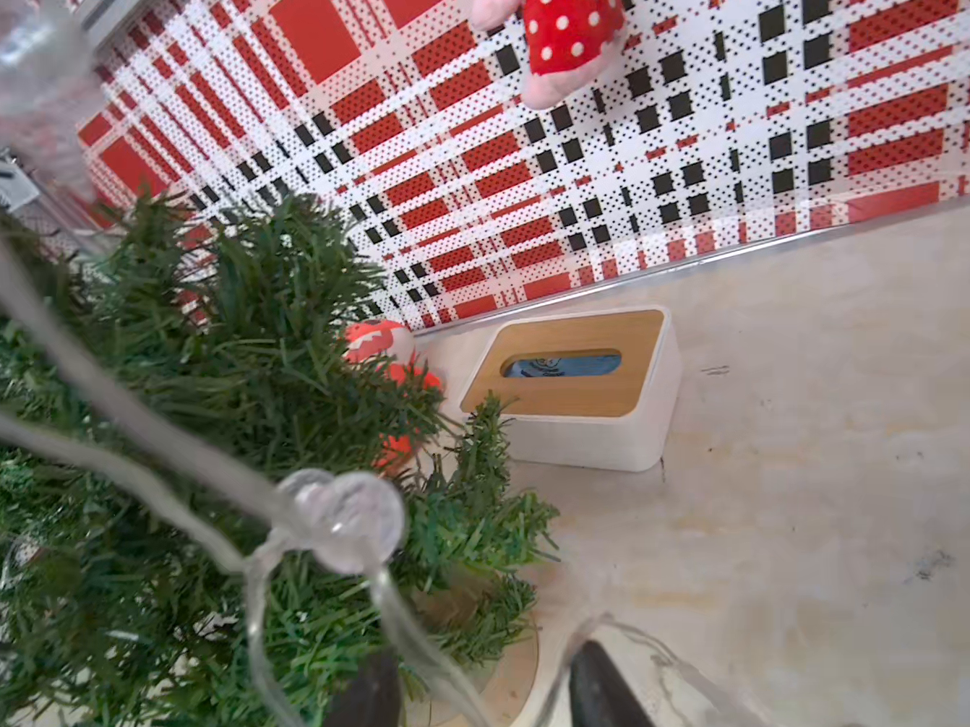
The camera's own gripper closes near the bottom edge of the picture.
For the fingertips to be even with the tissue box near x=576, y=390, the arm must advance 304 millimeters.
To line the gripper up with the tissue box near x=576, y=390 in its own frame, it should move 78 millimeters right and 77 millimeters down.
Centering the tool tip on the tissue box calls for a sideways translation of 78 millimeters right.
